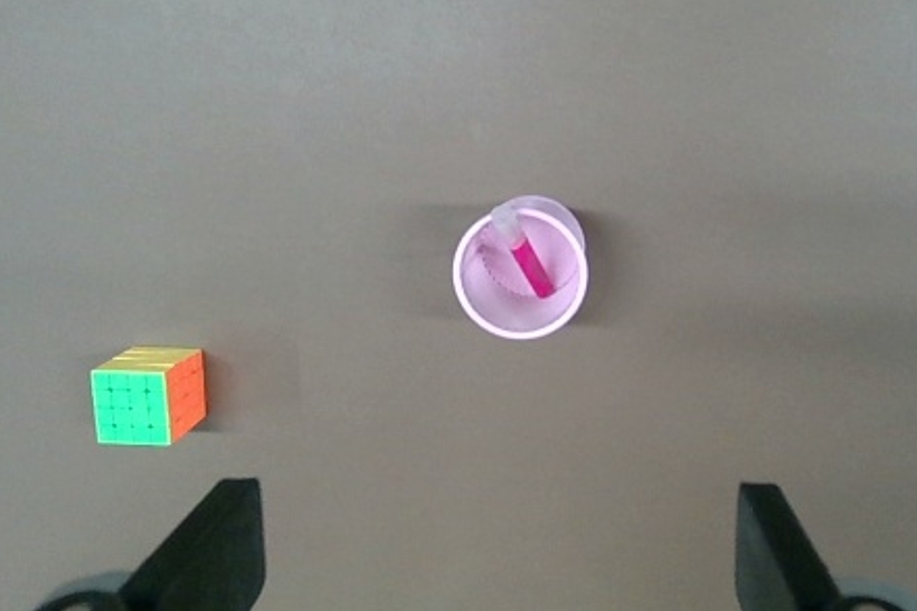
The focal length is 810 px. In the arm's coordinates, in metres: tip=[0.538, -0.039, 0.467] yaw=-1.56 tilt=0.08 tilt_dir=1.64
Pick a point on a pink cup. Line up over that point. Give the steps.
Pink cup: pixel (495, 298)
Spot straight below the gripper: (582, 270)
Offset right in the image ≈ -0.066 m
Offset up in the image ≈ -0.028 m
Image right, in the arm's axes = (cos(yaw), sin(yaw)) = (cos(-1.56), sin(-1.56)) = (0.011, -1.000)
Image up, in the arm's axes = (-sin(yaw), cos(yaw)) = (1.000, 0.011)
Move = offset right · image right + offset up · image up = -0.066 · (0.011, -1.000) + (-0.028) · (1.000, 0.011) = (-0.029, 0.066) m
Goal = tip + move = (0.538, -0.039) + (-0.029, 0.066) = (0.509, 0.027) m
Distance to move = √((-0.029)² + 0.066²) = 0.072 m
Lined up before moving (within 0.02 m)? 0.072 ≥ 0.02, so no
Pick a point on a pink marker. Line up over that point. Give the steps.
Pink marker: pixel (506, 221)
Spot straight below the gripper: (582, 270)
Offset right in the image ≈ -0.049 m
Offset up in the image ≈ 0.034 m
Image right, in the arm's axes = (cos(yaw), sin(yaw)) = (cos(-1.56), sin(-1.56)) = (0.011, -1.000)
Image up, in the arm's axes = (-sin(yaw), cos(yaw)) = (1.000, 0.011)
Move = offset right · image right + offset up · image up = -0.049 · (0.011, -1.000) + 0.034 · (1.000, 0.011) = (0.033, 0.049) m
Goal = tip + move = (0.538, -0.039) + (0.033, 0.049) = (0.571, 0.010) m
Distance to move = √(0.033² + 0.049²) = 0.059 m
Lined up before moving (within 0.02 m)? 0.059 ≥ 0.02, so no
